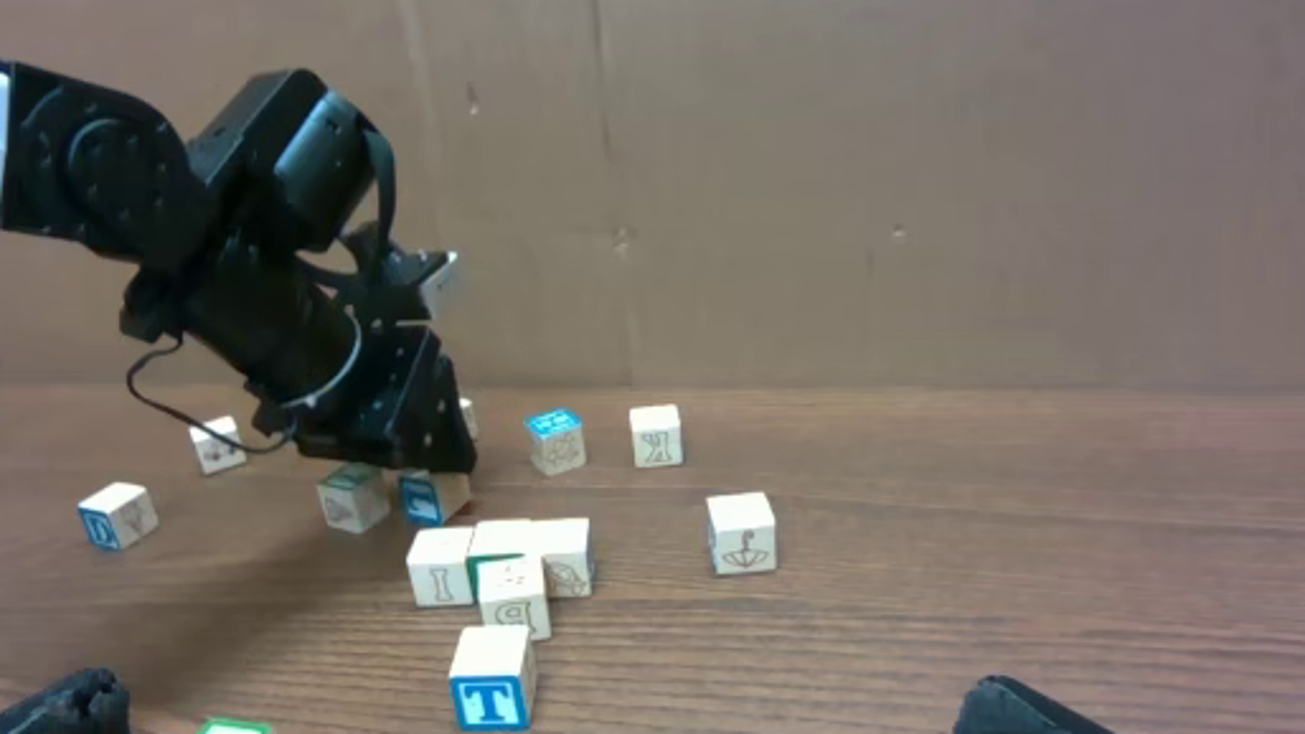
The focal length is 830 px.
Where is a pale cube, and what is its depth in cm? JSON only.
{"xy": [118, 509], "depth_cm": 51.1}
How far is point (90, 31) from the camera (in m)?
0.671
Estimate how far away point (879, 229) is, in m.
0.542
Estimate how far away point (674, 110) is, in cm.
55.0
